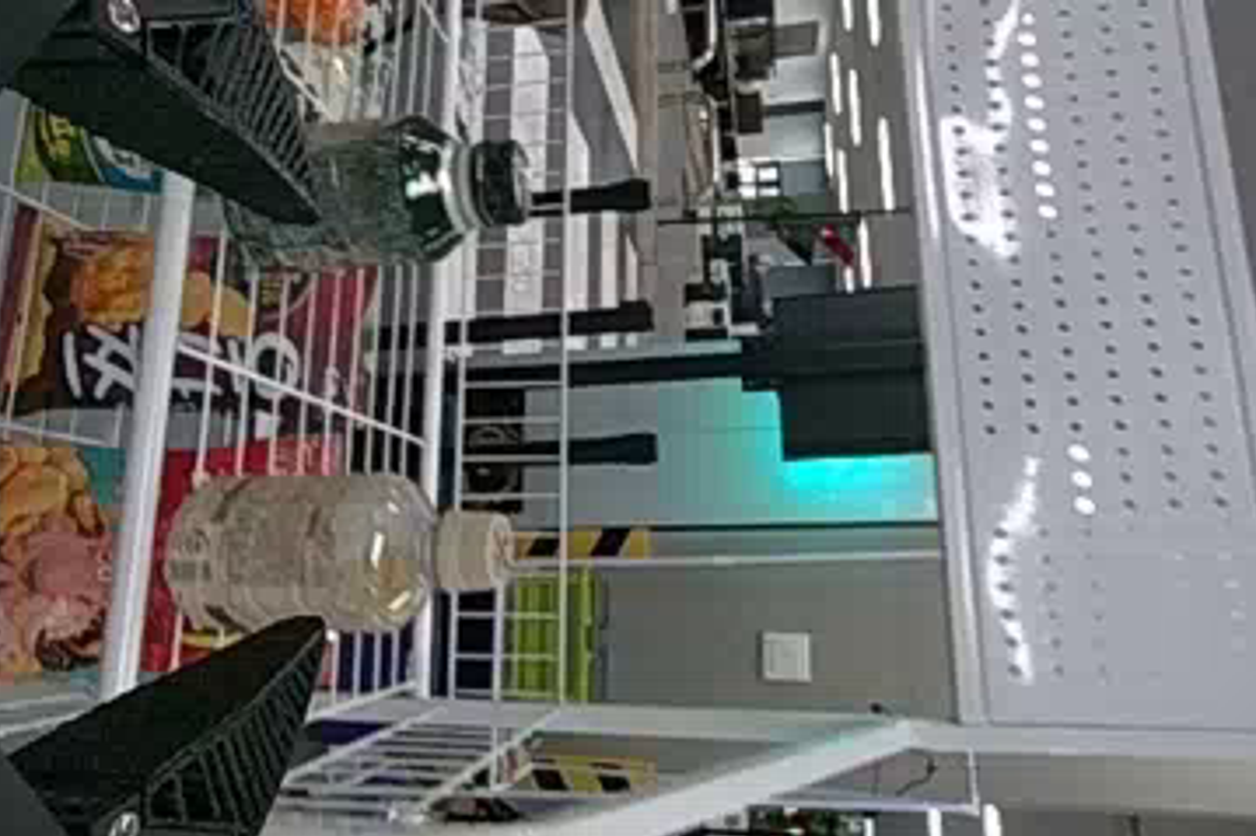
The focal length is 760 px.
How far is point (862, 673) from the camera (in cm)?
187.4
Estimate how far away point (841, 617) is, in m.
1.915
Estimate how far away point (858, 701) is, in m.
1.864
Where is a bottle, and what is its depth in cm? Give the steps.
Position in the image: (411, 187)
Edges: (372, 123), (382, 259)
Size in pixels = √((382 - 372)² + (259 - 123)²) = 136 px
Actual size ≈ 6.0 cm
Distance from the camera = focal length × actual size / size in pixels = 760 × 6.0 / 136 = 33.5 cm
